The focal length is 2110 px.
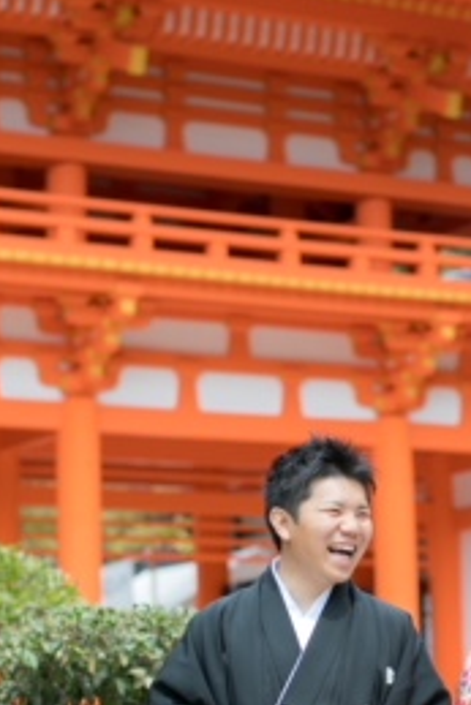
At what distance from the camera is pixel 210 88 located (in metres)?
17.2

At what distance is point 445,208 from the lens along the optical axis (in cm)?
1813

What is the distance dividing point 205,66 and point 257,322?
7.02 ft

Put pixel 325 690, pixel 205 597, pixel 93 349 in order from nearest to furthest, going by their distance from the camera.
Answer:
pixel 325 690 < pixel 93 349 < pixel 205 597

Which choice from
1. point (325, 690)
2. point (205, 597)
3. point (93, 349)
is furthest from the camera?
point (205, 597)

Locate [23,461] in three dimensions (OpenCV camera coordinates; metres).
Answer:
(-1.89, 0.97, 18.86)

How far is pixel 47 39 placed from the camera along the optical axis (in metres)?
16.2

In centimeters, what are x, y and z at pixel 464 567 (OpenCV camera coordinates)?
(204, 191, 1868)

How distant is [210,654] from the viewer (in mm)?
4421

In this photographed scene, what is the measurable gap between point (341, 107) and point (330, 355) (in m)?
2.12

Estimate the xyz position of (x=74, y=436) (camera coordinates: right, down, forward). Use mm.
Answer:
(-1180, 622, 15594)

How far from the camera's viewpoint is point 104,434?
16360mm

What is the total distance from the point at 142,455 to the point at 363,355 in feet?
7.22

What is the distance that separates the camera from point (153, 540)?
23035mm

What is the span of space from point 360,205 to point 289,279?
6.34 feet

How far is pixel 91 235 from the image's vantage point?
55.6ft

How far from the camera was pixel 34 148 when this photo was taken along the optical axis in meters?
16.1

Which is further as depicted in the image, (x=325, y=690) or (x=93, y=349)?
(x=93, y=349)

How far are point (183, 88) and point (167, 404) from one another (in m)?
2.61

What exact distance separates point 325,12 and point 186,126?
1.43 m

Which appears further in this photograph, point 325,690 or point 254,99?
point 254,99

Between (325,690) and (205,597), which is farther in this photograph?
(205,597)

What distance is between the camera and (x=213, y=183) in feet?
56.6
